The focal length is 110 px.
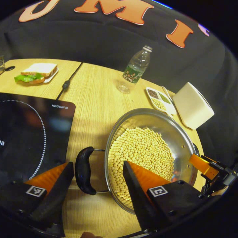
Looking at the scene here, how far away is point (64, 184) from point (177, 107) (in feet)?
1.93

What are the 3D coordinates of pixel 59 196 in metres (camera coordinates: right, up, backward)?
(-0.052, -0.086, -0.063)

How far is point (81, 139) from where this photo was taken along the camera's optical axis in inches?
8.37

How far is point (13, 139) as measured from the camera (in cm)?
10.7

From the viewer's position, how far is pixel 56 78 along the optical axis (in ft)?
1.03

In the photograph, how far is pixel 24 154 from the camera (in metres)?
0.10

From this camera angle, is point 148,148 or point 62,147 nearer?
point 62,147

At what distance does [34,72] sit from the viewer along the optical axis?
0.23 meters

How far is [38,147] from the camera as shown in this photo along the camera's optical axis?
4.95 inches

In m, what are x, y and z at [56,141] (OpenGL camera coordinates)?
(-0.102, -0.043, -0.148)

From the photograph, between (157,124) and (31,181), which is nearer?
(31,181)

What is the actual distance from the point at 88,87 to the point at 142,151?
11.31 inches

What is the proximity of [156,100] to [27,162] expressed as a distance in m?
0.49

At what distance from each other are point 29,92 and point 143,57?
394mm

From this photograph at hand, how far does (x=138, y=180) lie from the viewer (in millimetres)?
98

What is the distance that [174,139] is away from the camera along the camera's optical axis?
290 millimetres

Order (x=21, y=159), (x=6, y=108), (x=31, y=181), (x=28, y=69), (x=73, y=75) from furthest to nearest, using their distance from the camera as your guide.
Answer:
(x=73, y=75) > (x=28, y=69) > (x=6, y=108) > (x=21, y=159) > (x=31, y=181)

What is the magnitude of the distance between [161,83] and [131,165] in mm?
728

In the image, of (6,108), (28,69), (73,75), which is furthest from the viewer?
(73,75)

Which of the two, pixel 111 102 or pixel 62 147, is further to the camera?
pixel 111 102

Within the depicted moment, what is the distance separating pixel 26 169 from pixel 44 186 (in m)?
0.07

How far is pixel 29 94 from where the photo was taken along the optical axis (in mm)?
221

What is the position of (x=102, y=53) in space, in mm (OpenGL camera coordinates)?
(-67, 407, -467)
